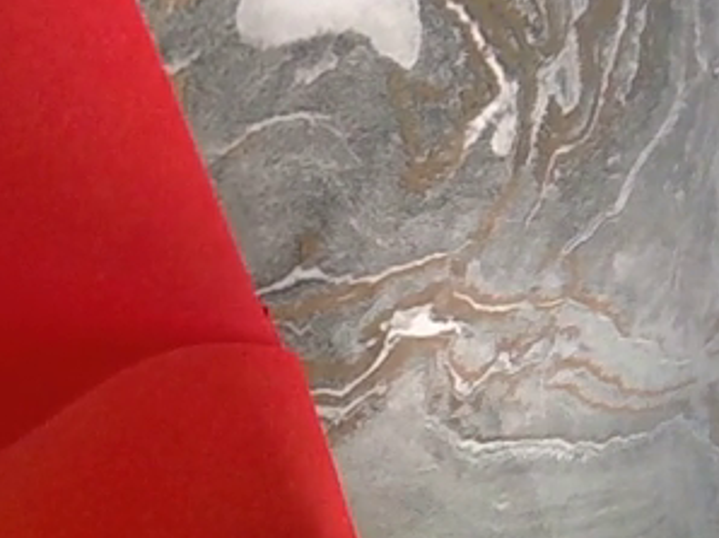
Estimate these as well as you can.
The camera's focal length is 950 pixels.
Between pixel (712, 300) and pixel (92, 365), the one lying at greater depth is pixel (712, 300).
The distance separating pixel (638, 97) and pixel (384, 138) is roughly 4.5 cm.
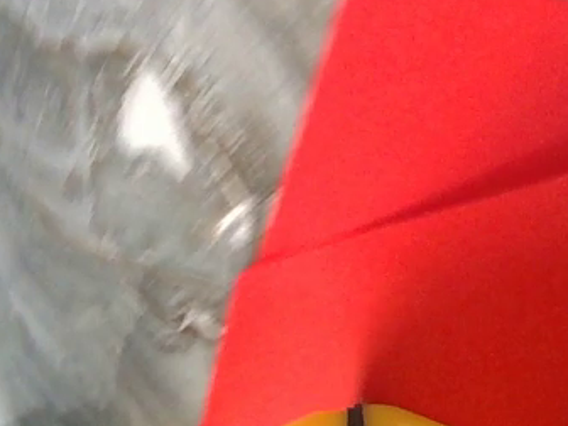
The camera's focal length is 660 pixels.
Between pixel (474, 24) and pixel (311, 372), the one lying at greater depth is pixel (311, 372).
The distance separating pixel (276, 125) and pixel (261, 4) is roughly 1.8 cm.
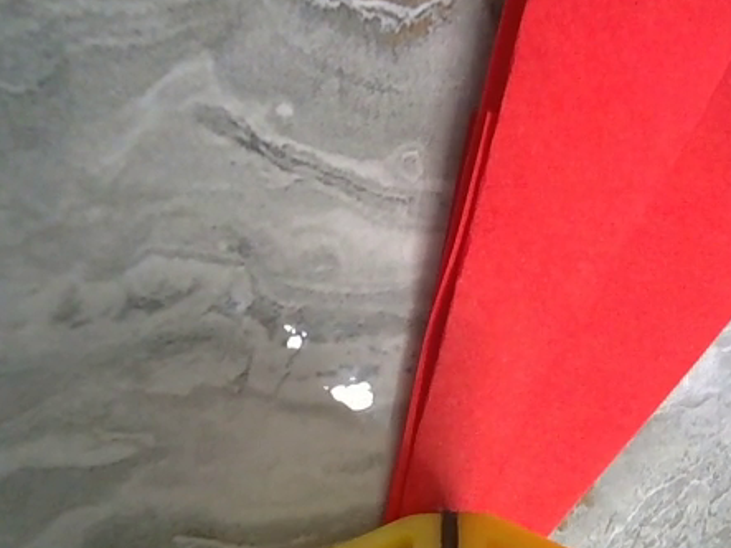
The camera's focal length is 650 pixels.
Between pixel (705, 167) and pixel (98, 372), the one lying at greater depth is pixel (705, 167).
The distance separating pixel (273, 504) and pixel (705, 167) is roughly 9.2 cm.
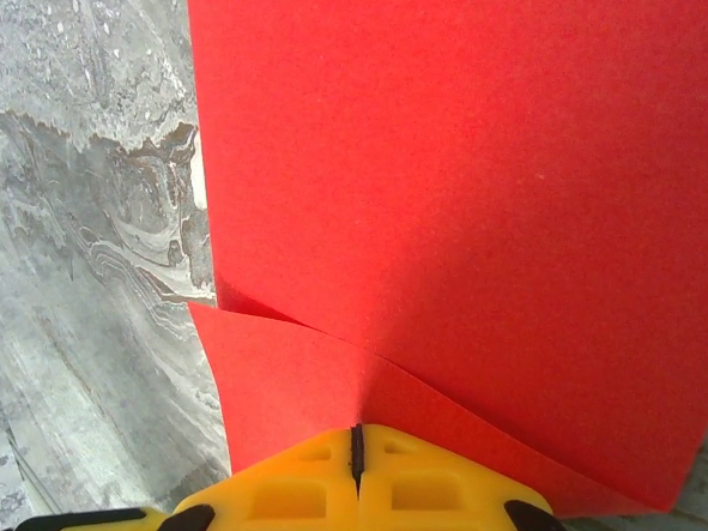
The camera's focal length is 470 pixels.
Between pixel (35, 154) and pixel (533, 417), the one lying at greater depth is pixel (35, 154).
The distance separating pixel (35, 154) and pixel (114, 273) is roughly 7.0 cm.
